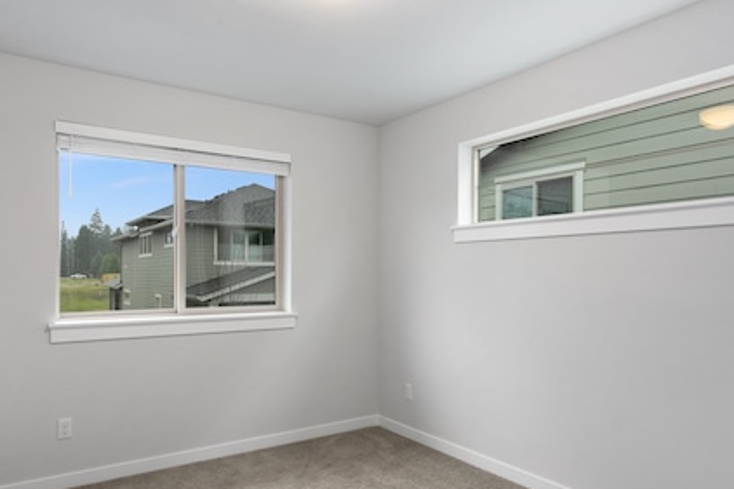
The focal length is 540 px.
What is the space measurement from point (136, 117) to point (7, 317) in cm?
137

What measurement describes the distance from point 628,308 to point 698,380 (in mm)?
445

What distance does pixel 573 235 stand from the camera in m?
2.91

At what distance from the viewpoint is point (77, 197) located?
11.0 ft

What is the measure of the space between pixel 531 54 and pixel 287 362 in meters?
2.60

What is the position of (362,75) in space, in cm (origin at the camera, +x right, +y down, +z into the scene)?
(-2, -102, 335)

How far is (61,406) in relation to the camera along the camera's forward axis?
3132 millimetres

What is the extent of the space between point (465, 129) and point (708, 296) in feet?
6.07

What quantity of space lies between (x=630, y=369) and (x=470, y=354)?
3.67ft

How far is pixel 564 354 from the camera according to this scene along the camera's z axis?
2.92m

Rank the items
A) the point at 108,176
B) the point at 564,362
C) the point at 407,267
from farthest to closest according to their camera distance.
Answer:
the point at 407,267 > the point at 108,176 > the point at 564,362

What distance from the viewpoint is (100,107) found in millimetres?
3320

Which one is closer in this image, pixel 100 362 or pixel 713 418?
pixel 713 418

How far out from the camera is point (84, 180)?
133 inches

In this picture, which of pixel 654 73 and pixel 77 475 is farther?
pixel 77 475

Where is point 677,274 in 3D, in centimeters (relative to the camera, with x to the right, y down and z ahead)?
(143, 14, 244)

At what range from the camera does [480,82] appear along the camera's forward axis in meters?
3.46

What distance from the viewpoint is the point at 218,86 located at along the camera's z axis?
141 inches

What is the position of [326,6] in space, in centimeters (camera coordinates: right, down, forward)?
(-18, -106, 251)

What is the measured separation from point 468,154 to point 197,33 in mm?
1839

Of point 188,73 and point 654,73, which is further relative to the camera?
point 188,73

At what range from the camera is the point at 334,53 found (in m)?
3.02

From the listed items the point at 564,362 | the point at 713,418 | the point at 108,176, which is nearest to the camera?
the point at 713,418
